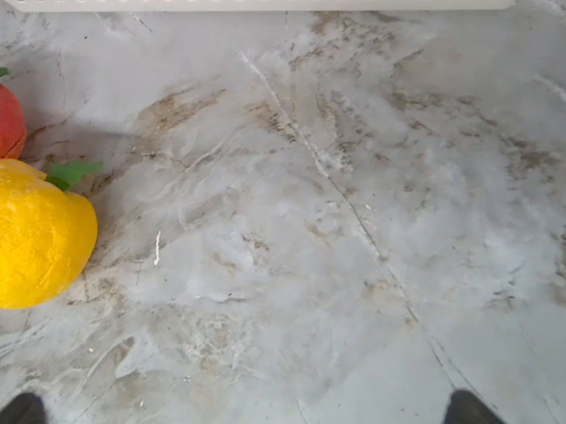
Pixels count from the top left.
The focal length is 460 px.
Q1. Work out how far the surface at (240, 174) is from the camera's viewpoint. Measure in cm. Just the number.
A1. 26.1

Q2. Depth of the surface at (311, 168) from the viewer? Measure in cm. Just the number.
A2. 25.5

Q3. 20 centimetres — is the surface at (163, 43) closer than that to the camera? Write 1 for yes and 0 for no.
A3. 0

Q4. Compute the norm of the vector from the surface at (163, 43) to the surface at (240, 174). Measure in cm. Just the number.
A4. 9.5

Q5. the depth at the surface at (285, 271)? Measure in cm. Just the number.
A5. 25.2

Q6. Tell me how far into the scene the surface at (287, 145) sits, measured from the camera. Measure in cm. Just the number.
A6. 25.9

